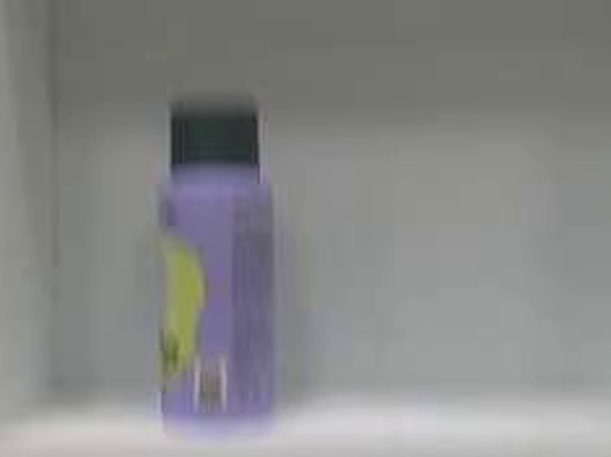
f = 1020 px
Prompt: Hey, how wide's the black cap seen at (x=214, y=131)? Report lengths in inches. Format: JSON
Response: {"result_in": 1.3}

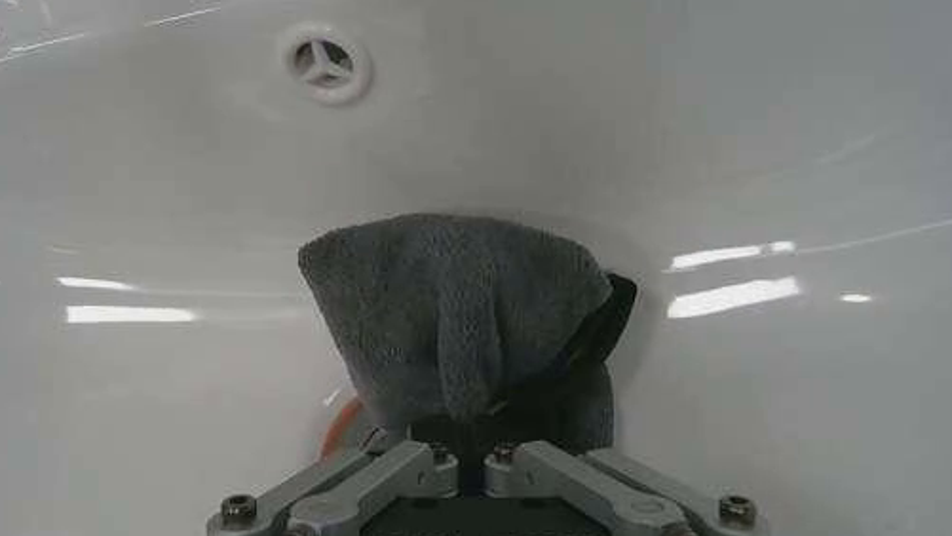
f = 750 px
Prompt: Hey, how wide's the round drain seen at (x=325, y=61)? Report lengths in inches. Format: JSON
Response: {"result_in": 1.1}

